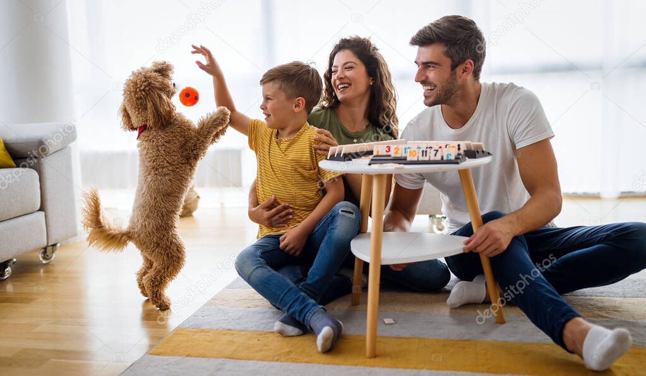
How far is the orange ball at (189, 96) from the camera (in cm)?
162.7
